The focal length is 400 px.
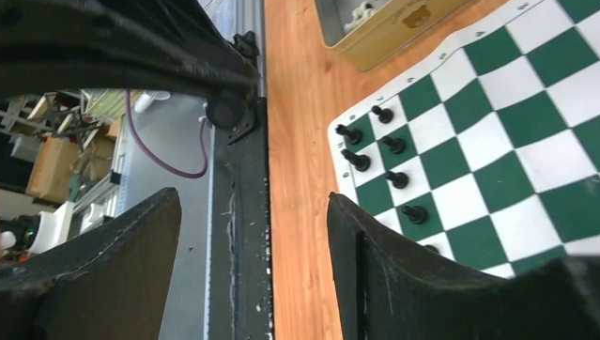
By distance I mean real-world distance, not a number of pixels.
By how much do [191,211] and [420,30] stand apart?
42.7 centimetres

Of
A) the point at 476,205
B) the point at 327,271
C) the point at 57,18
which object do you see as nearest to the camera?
the point at 57,18

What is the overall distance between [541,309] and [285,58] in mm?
569

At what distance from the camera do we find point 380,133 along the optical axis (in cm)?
41.5

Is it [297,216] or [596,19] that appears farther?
[297,216]

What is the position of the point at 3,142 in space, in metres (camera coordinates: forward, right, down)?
(3.660, -2.881, -0.264)

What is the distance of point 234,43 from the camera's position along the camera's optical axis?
2.332ft

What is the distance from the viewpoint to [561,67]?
0.310 m

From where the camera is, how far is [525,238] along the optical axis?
0.296m

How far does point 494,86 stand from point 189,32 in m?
0.260

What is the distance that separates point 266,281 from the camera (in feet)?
1.558

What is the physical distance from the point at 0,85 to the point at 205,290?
0.454m

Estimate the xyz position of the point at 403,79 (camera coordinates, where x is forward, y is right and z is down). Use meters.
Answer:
(0.413, 0.104, -0.092)

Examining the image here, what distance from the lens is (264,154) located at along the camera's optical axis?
546 millimetres

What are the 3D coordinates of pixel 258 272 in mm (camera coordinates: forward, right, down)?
(488, -51, 123)

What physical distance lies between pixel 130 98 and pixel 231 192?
540 millimetres

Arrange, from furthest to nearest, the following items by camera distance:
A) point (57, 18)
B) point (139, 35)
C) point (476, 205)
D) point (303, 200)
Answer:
point (303, 200) > point (476, 205) > point (139, 35) > point (57, 18)

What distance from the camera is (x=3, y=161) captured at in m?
3.632

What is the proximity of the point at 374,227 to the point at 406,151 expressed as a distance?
0.964 feet

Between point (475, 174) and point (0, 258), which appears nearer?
point (475, 174)

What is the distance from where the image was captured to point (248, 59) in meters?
0.624

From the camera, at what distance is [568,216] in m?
0.282

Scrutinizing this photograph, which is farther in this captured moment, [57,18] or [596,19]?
[596,19]
